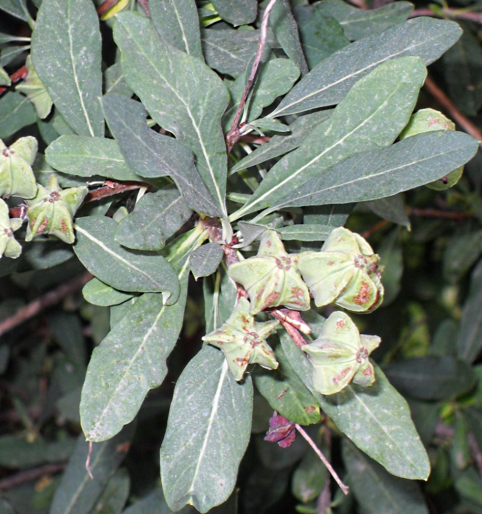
Input: If I'm looking through this camera, how far away is the star-shaped seed capsule at (343, 273), in cm? Round it. Answer in JSON.
Output: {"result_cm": 14}
Input: Before the grasp: does the gray-green leaf at (177, 95) fit within a 3 cm grip aperture? Answer in JSON.
Output: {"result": true}
